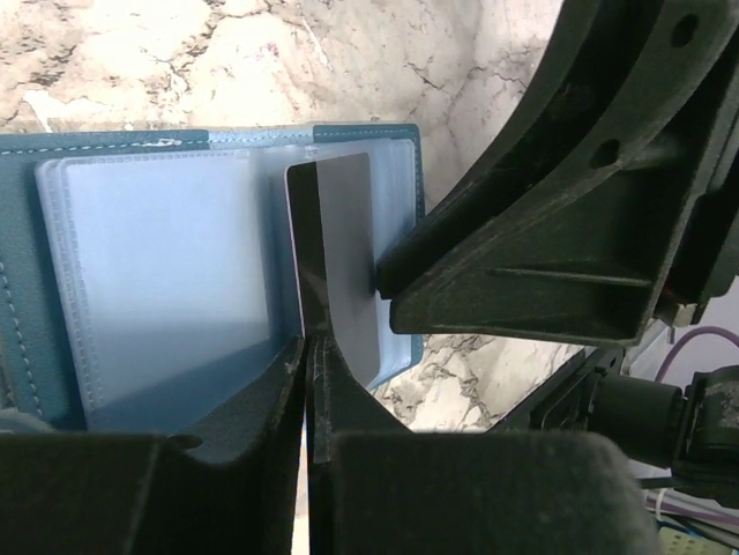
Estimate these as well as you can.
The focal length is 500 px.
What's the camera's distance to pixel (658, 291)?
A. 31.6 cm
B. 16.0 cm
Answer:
B
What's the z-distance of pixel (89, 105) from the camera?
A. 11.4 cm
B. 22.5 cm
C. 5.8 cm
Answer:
A
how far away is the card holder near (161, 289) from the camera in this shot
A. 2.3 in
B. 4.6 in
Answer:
B
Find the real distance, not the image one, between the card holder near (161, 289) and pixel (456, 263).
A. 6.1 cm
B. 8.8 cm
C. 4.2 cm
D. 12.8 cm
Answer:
B
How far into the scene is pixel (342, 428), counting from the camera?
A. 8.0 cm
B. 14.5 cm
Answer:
A
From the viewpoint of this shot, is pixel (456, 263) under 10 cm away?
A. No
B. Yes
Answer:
A
